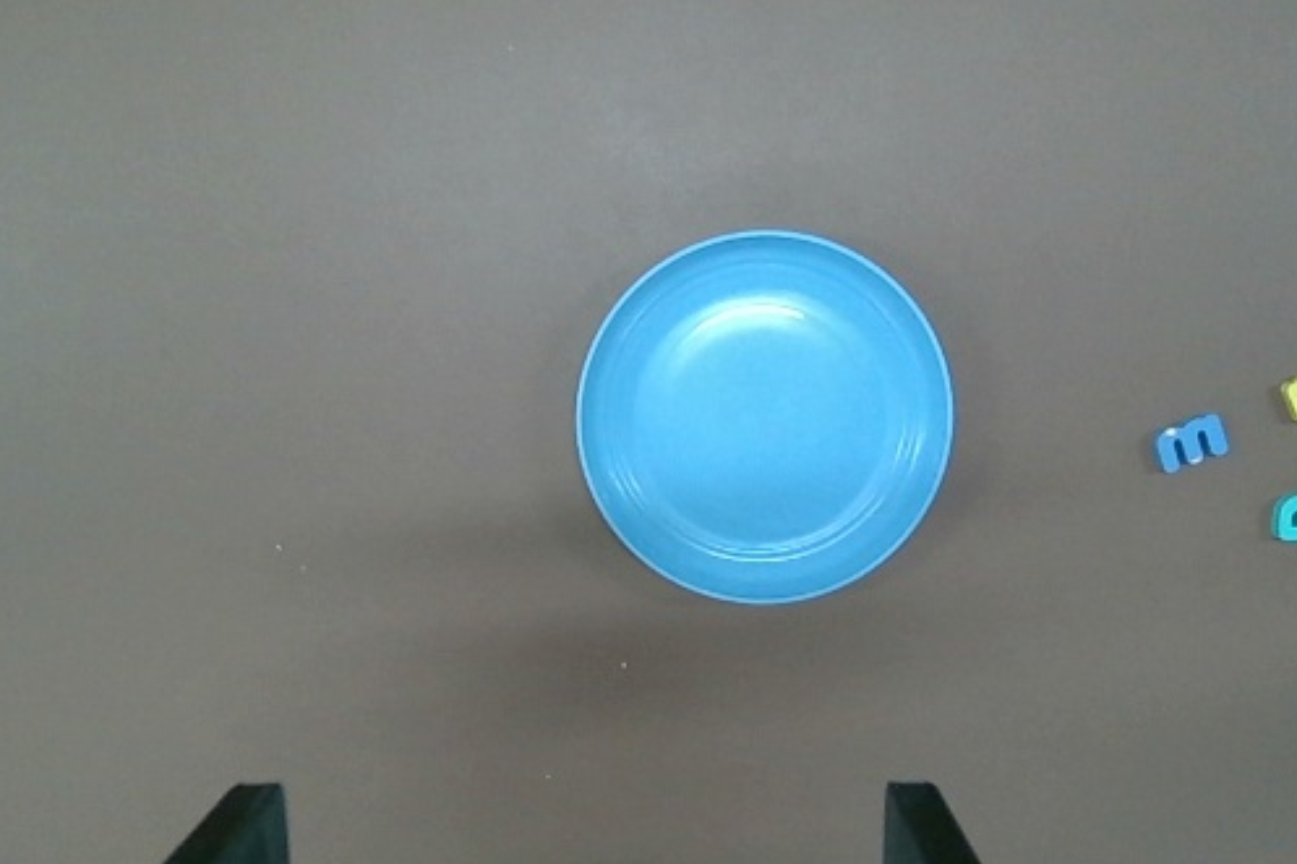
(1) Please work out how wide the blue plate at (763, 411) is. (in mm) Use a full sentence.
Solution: Side to side, the width of the blue plate at (763, 411) is about 196 mm.
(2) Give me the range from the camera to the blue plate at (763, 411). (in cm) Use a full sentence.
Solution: Along the camera's viewing axis, the blue plate at (763, 411) is 54.8 cm out.
